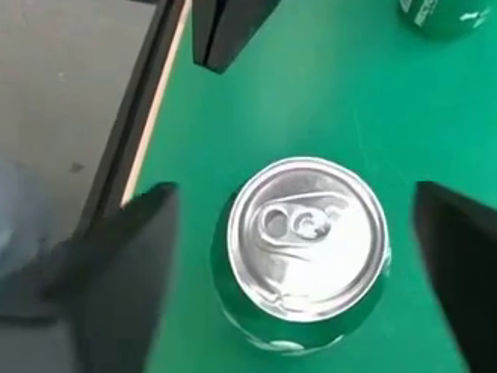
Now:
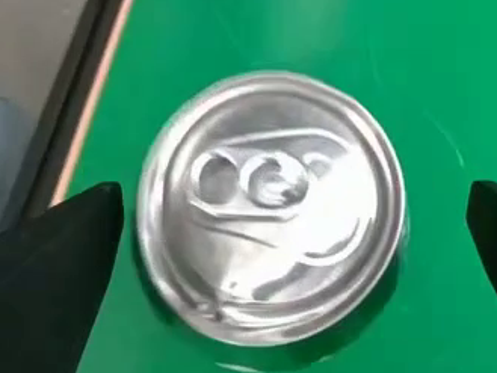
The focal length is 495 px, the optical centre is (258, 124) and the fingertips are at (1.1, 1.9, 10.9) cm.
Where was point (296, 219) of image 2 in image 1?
[323, 245]
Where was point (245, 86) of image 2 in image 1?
[286, 165]
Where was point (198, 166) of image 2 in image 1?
[263, 215]
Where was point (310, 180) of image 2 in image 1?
[331, 223]
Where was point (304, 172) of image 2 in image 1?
[327, 219]
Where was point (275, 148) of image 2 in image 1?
[309, 204]
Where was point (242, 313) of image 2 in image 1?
[293, 301]
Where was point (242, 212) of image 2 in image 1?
[292, 242]
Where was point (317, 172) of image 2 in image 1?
[334, 218]
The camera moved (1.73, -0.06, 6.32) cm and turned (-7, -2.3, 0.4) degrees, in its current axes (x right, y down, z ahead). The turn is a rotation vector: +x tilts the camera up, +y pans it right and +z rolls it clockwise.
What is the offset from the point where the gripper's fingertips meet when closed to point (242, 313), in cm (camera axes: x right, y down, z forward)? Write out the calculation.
Same point in image 1: (293, 301)
Lens distortion: small
Corrected for the turn = (293, 301) rotated by (7, 2.3, -0.4) degrees = (312, 236)
Disparity in y = 236 - 313 = -77 px
Pixels from centre = 236 - 124 = 112 px
Depth = (focal length * move down - pixels from centre * move ahead) / disparity = (495 * (-0.06) - 112 * 6.32) / (-77) = (-29.7 - 707.84) / (-77) = -737.54 / (-77) = 9.6 cm
Right of the camera = (x - centre x) * depth / focal length = (242 - 258) * 9.6 / 495 = -0.3 cm
Down from the camera = (y - centre y) * depth / focal length = (313 - 124) * 9.6 / 495 = 3.7 cm
Offset = (right, down, depth) - fingertips = (-0.3, 3.7, 9.6) - (1.1, 1.9, 10.9) = (-1.4, 1.8, -1.3) cm
Between the fingers? maybe
